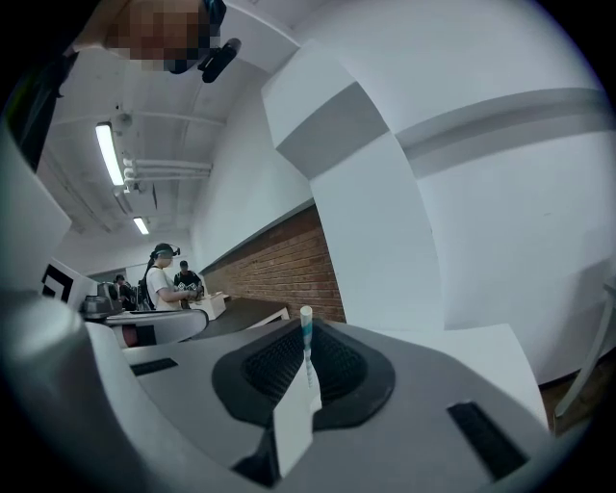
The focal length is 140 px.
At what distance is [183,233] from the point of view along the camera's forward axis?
422.0 cm

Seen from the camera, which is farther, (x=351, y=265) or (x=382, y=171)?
(x=351, y=265)

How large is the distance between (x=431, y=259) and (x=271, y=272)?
48.00 inches

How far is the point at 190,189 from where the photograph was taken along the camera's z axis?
2.68 metres

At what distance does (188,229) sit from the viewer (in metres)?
4.35

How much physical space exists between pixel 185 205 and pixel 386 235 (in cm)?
460.3

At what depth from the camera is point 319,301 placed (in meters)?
0.98

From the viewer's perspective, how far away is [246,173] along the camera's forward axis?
1.16 metres

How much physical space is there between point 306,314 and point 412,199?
1.596 feet

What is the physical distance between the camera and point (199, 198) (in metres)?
2.68

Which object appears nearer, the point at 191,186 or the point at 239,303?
the point at 239,303

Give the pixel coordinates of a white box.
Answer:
(210,303)

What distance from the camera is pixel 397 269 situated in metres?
0.45

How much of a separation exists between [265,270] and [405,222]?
1.28m

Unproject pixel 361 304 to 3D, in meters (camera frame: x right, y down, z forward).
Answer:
(0.221, 0.251, 0.563)

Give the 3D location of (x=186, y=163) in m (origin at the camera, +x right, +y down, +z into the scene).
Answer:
(-1.840, -1.232, 1.624)

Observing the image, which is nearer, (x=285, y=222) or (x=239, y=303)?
(x=285, y=222)

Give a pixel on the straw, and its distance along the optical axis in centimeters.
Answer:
(306, 338), 9.7 centimeters

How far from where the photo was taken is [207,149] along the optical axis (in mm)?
1836
